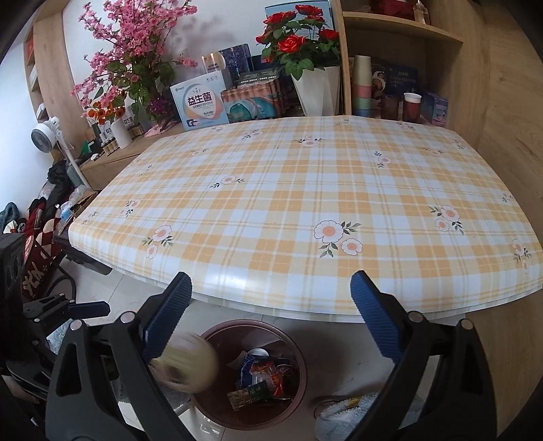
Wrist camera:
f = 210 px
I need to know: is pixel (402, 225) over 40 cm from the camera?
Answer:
No.
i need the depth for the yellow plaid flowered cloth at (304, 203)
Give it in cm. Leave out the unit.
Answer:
31.9
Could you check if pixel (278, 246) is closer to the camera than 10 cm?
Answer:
No.
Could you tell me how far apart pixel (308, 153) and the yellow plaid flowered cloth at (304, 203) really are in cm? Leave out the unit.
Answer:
16.6
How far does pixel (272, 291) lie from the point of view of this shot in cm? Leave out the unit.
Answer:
23.0
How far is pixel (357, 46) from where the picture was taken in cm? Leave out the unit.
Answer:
62.2
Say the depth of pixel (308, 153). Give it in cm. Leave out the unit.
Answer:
43.3
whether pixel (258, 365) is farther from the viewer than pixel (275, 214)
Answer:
Yes.
